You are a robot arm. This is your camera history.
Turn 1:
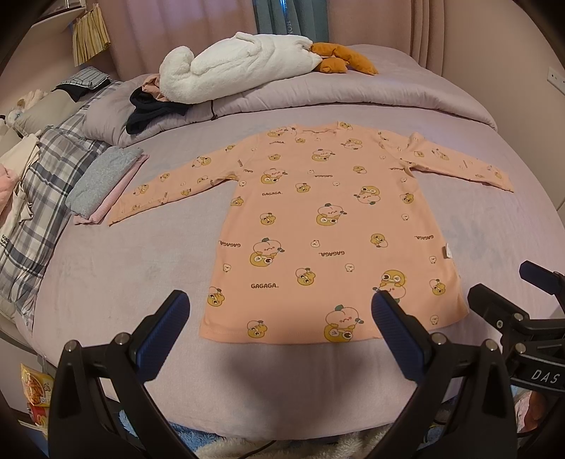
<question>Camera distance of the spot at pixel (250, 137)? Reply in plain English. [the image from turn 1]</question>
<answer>19.0 inches or so.</answer>
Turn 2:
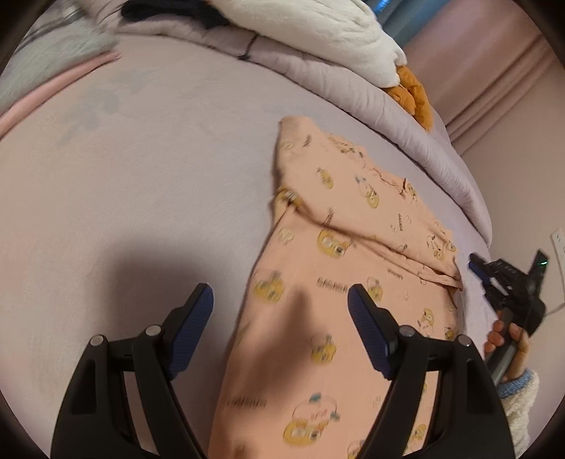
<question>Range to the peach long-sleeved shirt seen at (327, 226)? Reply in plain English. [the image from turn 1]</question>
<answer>It's 12.4 inches away.</answer>
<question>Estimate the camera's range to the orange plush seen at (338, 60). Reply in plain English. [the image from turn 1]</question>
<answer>23.9 inches.</answer>
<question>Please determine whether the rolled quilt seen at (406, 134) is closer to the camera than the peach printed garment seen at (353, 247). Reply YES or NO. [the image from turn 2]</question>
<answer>NO</answer>
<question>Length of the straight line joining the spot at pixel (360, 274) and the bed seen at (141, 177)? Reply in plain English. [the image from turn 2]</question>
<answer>~8.8 inches</answer>
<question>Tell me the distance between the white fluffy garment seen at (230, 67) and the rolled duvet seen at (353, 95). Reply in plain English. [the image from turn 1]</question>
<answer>roughly 14.6 inches</answer>
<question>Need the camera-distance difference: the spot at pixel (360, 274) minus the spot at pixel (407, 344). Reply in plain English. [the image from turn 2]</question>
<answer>About 5.7 inches further away.</answer>
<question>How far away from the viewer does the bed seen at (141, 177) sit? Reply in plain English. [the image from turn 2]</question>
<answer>The camera is 5.9 inches from the bed seen at (141, 177).</answer>
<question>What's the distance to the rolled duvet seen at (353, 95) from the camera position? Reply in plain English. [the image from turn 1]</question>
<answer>Looks like 21.0 inches.</answer>
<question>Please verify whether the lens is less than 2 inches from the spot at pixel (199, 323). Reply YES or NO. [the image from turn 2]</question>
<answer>NO</answer>
